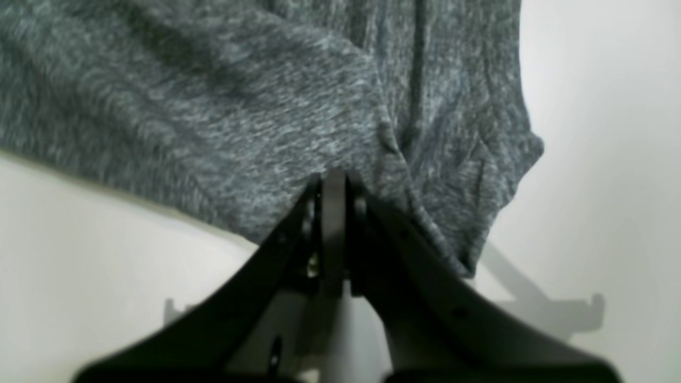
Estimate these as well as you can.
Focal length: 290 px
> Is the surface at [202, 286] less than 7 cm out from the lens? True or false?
false
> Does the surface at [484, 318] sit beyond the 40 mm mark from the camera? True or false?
true
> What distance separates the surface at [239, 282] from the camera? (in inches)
I'd say 2.5 in.
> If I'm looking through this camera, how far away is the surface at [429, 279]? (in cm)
It's roughly 6.4 cm from the lens.
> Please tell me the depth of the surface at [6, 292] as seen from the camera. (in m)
It's 0.116 m away.
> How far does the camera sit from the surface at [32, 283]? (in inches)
4.6 in, roughly.
